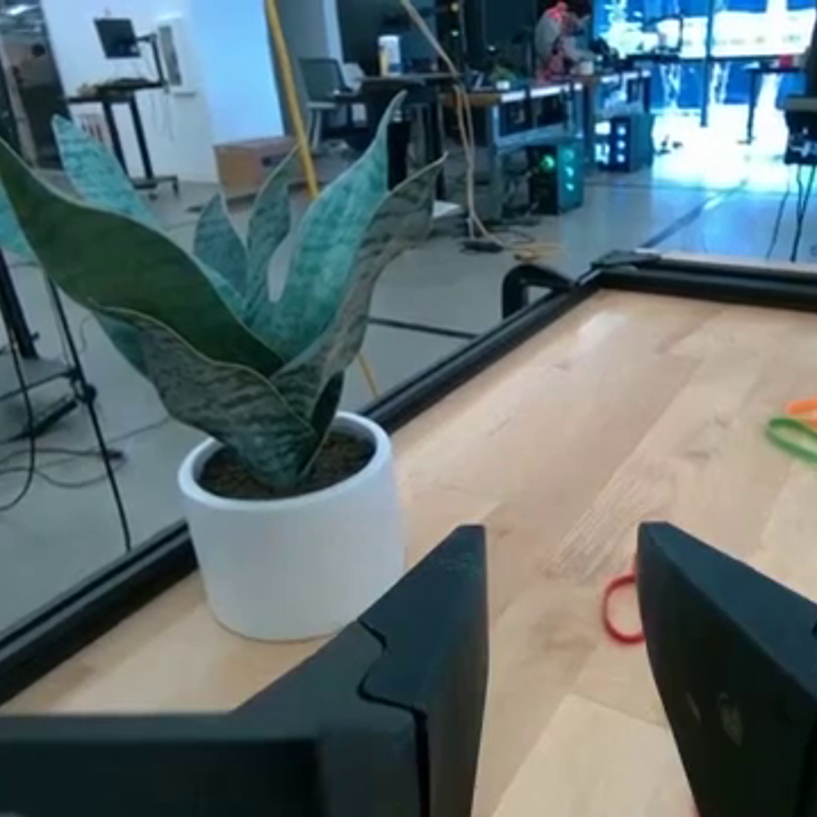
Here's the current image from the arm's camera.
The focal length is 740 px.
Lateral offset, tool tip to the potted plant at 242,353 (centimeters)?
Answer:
10.5 centimeters to the left
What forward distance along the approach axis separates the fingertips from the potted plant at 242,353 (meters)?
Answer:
0.176 meters
